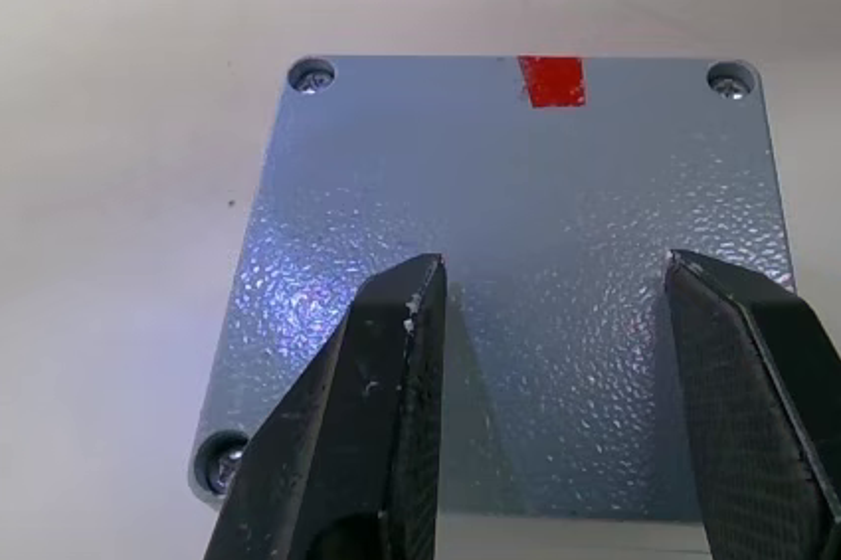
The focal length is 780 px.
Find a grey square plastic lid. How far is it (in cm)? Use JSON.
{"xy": [553, 208], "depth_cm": 11.0}
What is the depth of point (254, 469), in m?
0.064
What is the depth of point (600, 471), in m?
0.094
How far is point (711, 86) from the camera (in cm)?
12.2
